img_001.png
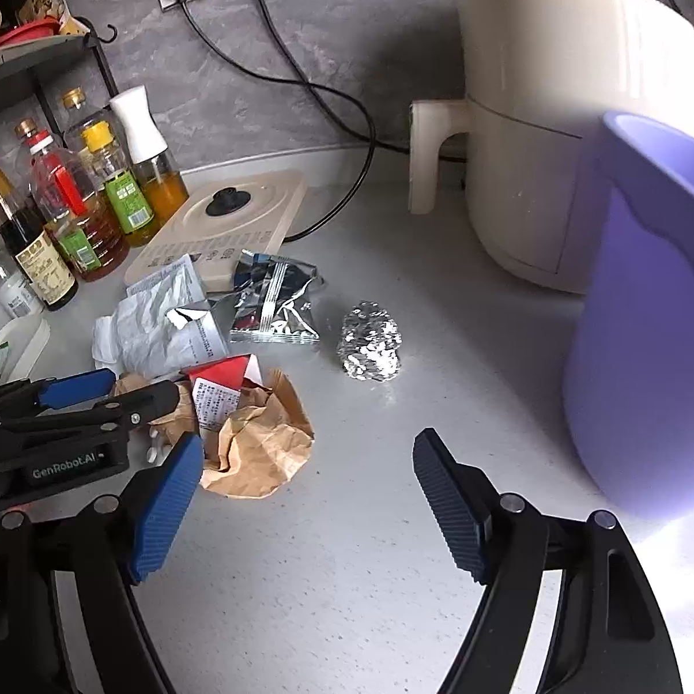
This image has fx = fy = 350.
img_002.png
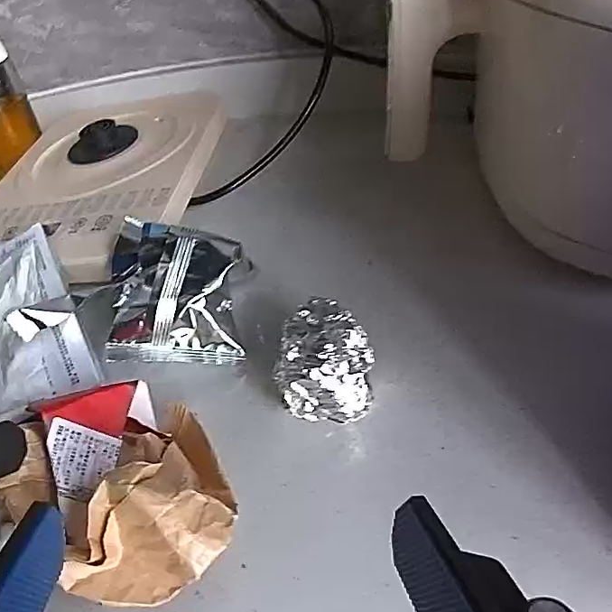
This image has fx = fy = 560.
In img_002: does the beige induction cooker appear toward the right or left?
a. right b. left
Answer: b
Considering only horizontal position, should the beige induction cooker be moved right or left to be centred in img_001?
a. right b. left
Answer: a
